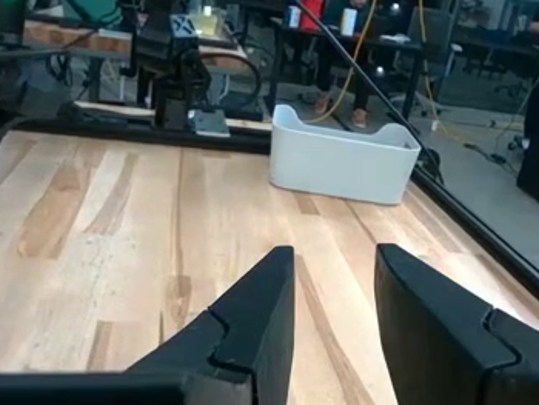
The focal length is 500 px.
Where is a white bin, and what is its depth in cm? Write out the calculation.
Location: (347, 165)
Endpoints: (271, 144), (412, 168)
Size in pixels = √((412 − 271)² + (168 − 144)²) = 143 px
True size ≈ 18.3 cm
Distance from the camera = focal length × true size ÷ size in pixels = 500 × 18.3 ÷ 143 = 64.0 cm
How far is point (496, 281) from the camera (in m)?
0.521
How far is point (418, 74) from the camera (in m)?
4.618
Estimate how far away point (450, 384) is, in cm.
6.8
